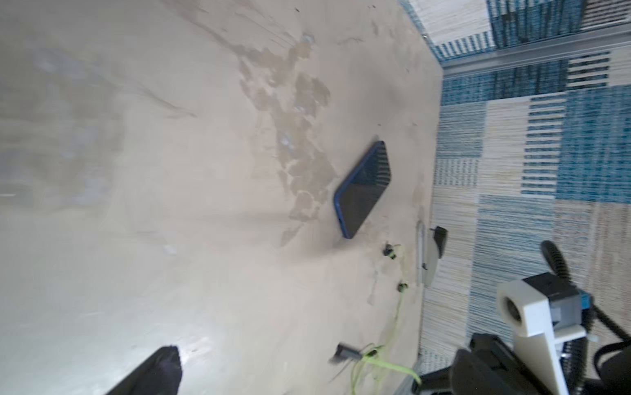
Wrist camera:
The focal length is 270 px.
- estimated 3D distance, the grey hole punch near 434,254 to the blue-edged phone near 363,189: 0.333 m
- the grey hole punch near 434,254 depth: 0.606 m
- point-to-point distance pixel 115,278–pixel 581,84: 0.792 m
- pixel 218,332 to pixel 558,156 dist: 0.698 m
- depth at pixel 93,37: 0.150 m
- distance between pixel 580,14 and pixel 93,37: 0.716 m
